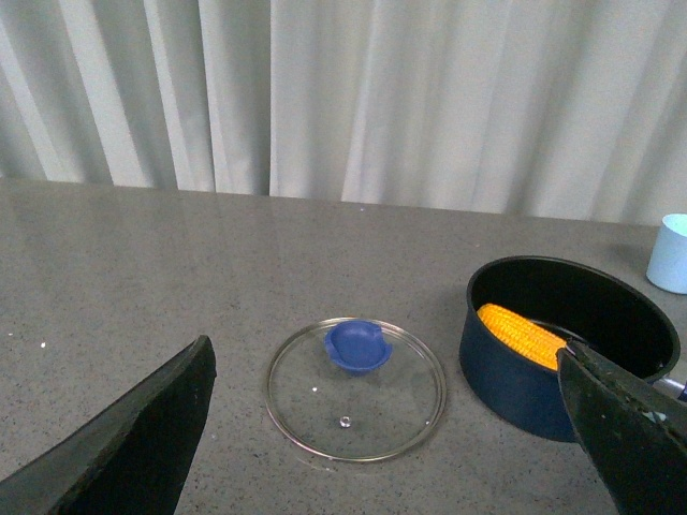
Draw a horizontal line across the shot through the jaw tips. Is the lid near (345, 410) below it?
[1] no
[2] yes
2

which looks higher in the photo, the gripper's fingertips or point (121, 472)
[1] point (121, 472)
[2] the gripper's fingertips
2

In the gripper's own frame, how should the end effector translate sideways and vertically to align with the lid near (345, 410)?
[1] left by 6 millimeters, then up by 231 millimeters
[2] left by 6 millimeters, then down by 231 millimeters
2

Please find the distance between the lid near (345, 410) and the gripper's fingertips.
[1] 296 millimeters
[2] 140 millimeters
1

